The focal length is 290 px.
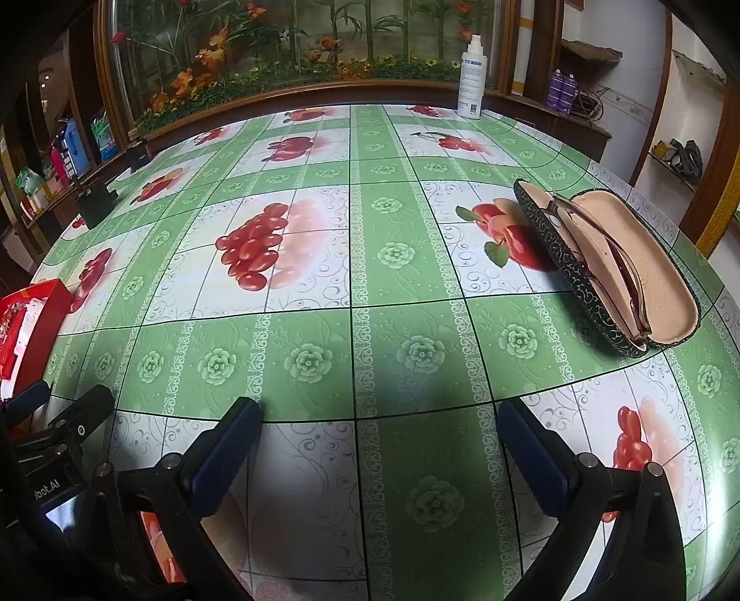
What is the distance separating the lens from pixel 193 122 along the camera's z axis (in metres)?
0.796

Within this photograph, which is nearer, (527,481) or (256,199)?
(527,481)

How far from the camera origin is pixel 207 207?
0.217m

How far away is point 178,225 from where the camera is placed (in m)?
0.204

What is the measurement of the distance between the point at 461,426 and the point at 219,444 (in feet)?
0.302

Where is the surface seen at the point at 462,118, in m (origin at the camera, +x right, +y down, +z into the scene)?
(0.152, -0.357, 0.399)

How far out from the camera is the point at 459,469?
98 millimetres

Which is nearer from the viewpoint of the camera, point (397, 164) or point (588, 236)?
point (588, 236)

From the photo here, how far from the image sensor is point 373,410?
0.114 metres

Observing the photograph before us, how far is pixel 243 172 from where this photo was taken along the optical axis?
0.854ft

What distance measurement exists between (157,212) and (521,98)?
1.477 meters

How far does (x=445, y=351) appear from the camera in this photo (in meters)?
0.130

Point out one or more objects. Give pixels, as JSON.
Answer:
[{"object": "open glasses case", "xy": [615, 273]}]

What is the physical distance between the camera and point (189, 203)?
22.9 centimetres

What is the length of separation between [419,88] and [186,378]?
1257mm

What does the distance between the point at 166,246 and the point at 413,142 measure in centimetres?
28.7

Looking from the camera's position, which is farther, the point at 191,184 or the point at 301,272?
the point at 191,184

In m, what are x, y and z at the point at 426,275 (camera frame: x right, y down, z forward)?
(0.028, -0.025, 0.159)
